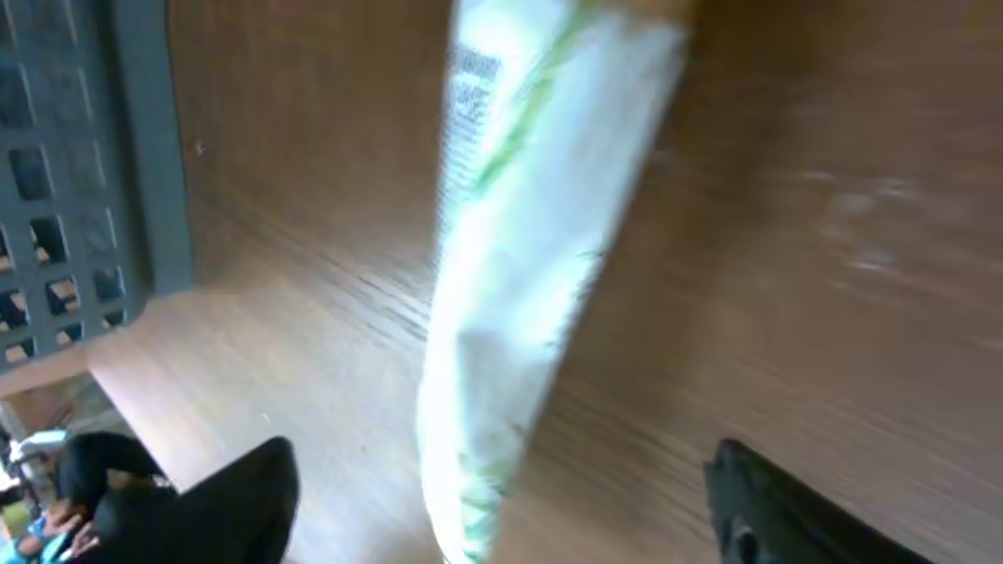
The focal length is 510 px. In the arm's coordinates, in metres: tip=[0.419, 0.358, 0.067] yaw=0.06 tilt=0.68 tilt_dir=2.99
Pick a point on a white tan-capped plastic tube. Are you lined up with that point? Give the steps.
White tan-capped plastic tube: at (533, 235)
Spot straight below the gripper: (648, 344)
Gap right in the image ≈ -0.017 m
Gap up in the image ≈ 0.036 m
Image right, in the arm's axes = (cos(yaw), sin(yaw)) = (cos(0.06), sin(0.06)) = (0.998, 0.060)
Image up, in the arm's axes = (-sin(yaw), cos(yaw)) = (-0.060, 0.998)
Move = gap right * image right + gap up * image up = -0.017 * (0.998, 0.060) + 0.036 * (-0.060, 0.998) = (-0.019, 0.035) m
Goal = tip + move = (0.419, 0.358) + (-0.019, 0.035) = (0.400, 0.393) m
Distance to move = sqrt((-0.019)^2 + 0.035^2) = 0.040 m
Lined up (within 0.02 m)? 0.040 >= 0.02, so no
